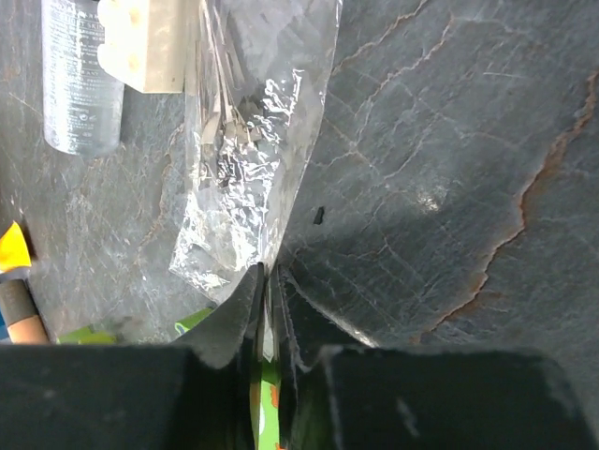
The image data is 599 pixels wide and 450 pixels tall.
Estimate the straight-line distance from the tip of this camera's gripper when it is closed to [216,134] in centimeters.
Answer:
5.6

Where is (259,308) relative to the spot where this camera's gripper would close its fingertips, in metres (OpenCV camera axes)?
(0.002, 0.004, -0.047)

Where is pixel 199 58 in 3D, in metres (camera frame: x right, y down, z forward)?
(-0.038, -0.063, 0.150)

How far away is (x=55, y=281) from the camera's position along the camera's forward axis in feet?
1.145

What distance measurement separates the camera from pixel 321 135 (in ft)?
0.411

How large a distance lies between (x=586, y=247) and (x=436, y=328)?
0.042 metres

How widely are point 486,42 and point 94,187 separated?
23.0 cm

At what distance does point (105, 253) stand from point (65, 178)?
0.215 ft

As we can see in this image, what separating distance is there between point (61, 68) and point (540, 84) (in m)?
0.174

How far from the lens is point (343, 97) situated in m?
0.117

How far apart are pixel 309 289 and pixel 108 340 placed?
0.687 feet

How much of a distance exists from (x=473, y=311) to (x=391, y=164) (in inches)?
1.73

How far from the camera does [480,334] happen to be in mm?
108

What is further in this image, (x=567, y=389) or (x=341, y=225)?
(x=341, y=225)

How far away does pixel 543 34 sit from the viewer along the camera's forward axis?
0.085 meters

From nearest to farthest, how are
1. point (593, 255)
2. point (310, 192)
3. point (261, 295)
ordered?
point (593, 255)
point (261, 295)
point (310, 192)

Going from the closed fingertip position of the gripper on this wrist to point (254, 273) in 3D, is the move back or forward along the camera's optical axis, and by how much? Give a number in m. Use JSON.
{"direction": "back", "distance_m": 0.021}

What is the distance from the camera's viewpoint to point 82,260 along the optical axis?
11.41 inches

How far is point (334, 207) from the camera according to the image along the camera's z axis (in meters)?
0.129

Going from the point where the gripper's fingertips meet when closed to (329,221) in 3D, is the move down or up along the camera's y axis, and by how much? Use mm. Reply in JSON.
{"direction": "up", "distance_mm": 18}

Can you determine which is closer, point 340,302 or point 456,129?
point 456,129

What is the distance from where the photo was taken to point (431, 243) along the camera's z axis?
111 millimetres

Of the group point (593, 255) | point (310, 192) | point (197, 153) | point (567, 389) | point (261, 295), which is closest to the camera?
point (567, 389)

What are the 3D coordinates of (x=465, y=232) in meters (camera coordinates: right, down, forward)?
(0.041, 0.002, 0.104)

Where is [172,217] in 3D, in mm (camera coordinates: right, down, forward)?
(-62, -3, 193)

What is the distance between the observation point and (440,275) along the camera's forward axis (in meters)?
0.111

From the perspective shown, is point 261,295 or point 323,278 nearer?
point 261,295
